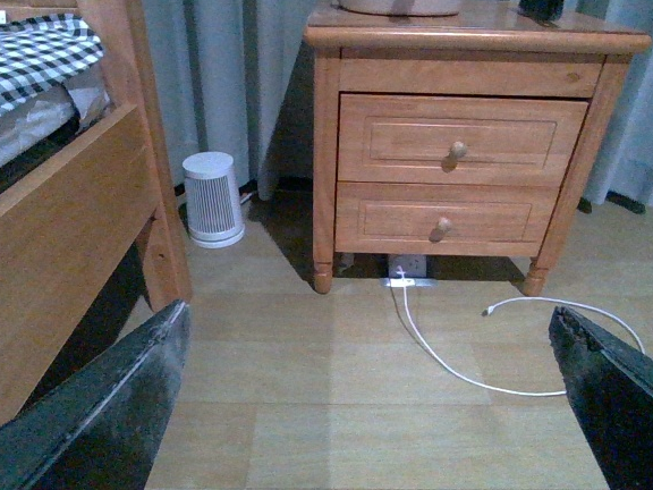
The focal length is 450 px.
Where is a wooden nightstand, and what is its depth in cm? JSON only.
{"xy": [459, 124], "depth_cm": 70.1}
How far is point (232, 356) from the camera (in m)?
0.764
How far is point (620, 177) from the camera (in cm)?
117.0
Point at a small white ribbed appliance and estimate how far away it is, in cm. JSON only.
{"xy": [210, 180], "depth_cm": 94.0}
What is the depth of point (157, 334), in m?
0.084
